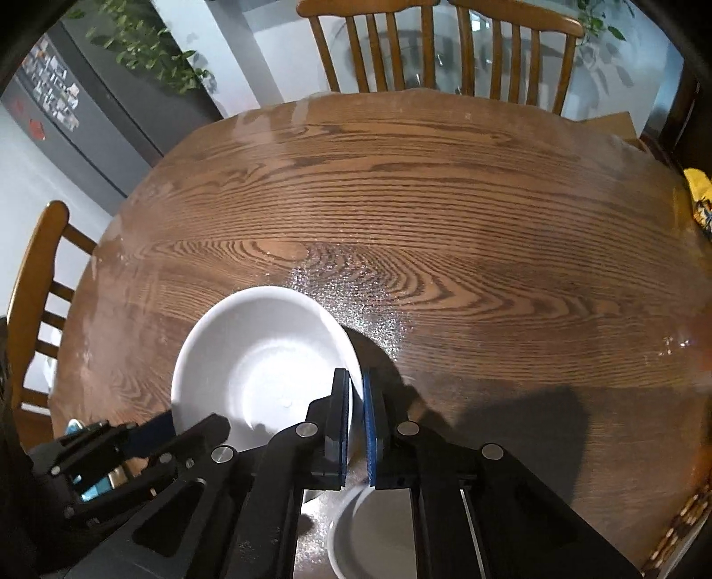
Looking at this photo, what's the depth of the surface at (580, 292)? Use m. About 0.147m.
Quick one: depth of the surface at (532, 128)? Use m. Around 0.209m.
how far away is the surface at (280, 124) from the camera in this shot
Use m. 0.286m or so.
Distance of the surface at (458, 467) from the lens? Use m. 0.067m.
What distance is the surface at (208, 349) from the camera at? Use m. The surface at (208, 349) sits about 0.145m away.
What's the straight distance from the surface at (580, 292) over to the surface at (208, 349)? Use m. ~0.250m
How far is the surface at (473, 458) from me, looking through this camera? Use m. That's 0.070m.
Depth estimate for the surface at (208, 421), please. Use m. Its depth is about 0.121m.
